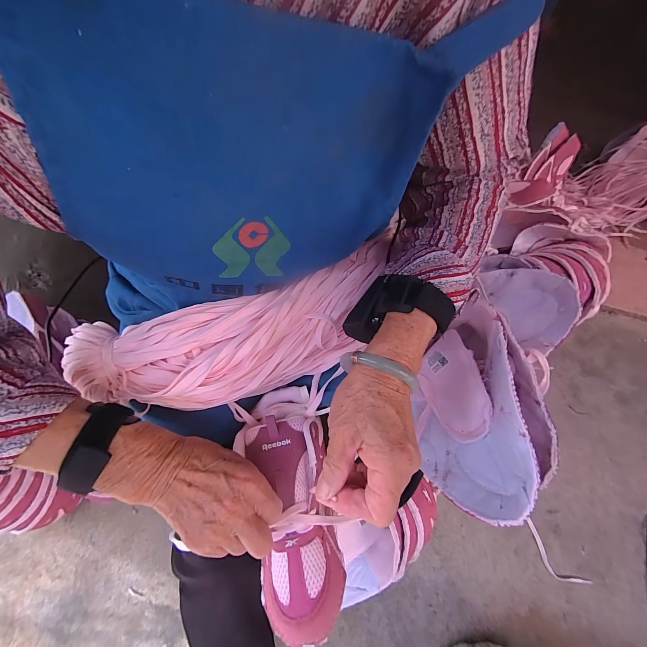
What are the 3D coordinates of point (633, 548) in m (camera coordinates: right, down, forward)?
(0.643, 0.466, 0.591)

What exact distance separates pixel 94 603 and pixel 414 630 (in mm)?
608

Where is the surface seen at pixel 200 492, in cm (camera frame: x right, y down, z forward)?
(-10.0, 13.7, 23.1)

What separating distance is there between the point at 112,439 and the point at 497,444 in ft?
1.04

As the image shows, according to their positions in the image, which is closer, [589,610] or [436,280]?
[436,280]

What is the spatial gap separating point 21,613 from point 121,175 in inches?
33.54

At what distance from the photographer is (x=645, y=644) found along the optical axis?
0.54 metres

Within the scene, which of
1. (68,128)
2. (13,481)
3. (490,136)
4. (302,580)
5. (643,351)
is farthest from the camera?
(643,351)

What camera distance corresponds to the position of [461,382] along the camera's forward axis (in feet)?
1.00

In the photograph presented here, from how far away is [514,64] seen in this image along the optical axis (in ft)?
0.59

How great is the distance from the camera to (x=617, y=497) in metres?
0.62

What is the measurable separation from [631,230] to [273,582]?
51.60 inches

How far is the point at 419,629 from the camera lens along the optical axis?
540 millimetres

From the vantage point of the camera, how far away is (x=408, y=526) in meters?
0.42

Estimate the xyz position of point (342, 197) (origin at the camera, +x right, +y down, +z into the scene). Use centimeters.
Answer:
(1.5, -10.0, 22.6)

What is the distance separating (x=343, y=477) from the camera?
8.10 inches

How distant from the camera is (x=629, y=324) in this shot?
808 mm

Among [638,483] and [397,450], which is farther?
[638,483]

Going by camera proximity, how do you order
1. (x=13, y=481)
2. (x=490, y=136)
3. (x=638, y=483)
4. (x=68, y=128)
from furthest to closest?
(x=638, y=483) > (x=13, y=481) > (x=490, y=136) > (x=68, y=128)

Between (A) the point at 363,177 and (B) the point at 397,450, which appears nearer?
(B) the point at 397,450

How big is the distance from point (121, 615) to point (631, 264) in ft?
5.02

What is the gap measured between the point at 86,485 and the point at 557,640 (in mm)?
837

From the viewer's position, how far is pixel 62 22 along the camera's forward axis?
0.11 metres
